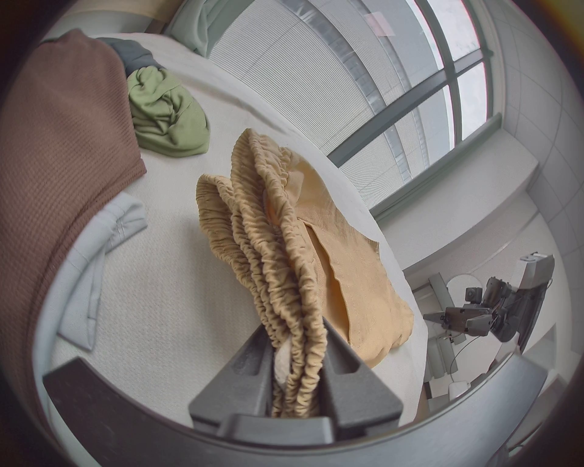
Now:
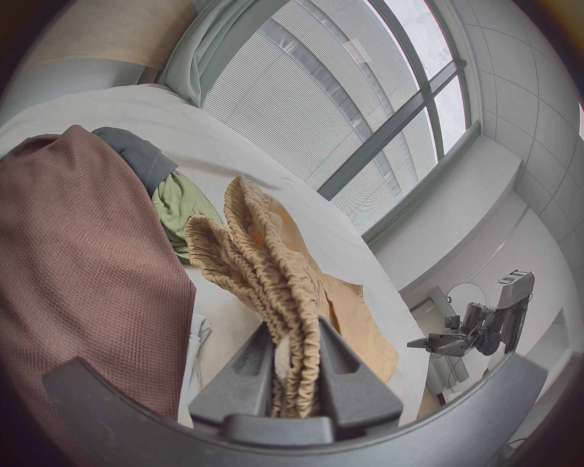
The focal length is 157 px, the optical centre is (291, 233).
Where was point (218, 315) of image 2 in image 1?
[167, 212]
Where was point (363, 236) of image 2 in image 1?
[370, 211]
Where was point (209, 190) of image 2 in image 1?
[200, 104]
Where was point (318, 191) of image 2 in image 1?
[327, 156]
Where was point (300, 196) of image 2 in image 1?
[308, 149]
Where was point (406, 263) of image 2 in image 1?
[410, 244]
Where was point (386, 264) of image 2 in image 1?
[390, 242]
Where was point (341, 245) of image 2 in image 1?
[349, 204]
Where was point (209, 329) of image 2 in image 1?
[143, 225]
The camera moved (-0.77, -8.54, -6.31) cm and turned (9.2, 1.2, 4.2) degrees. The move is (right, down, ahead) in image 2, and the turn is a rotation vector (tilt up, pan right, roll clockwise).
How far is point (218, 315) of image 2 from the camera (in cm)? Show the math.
Match in image 1: (167, 212)
Lens distortion: too large to triangulate
Depth ≈ 15.5 cm
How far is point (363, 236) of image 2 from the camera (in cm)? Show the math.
Match in image 1: (370, 211)
Lens distortion: small
Without the rotation = (370, 211) rotated by (-9.2, -1.2, -4.2) degrees = (364, 231)
Shift in y = 231 - 236 = -5 px, too small to triangulate
Depth ≈ 202.7 cm
